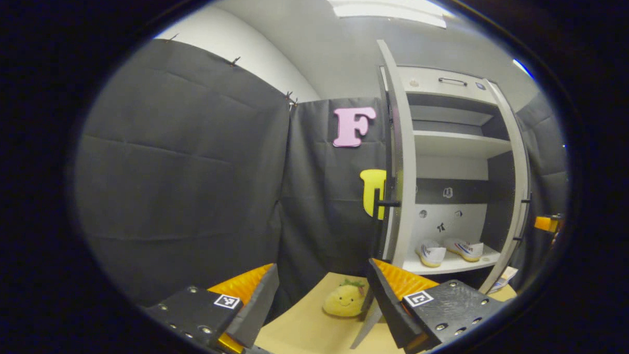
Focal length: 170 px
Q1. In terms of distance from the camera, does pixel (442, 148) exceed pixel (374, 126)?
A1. no

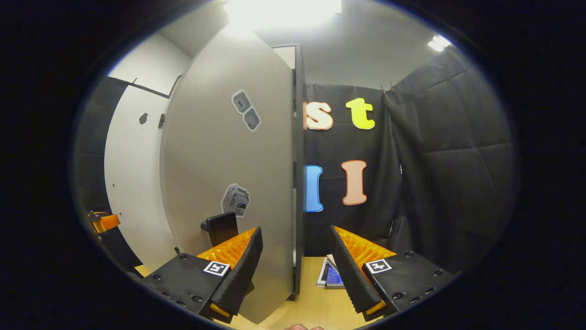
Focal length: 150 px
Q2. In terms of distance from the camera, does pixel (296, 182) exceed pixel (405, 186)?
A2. no

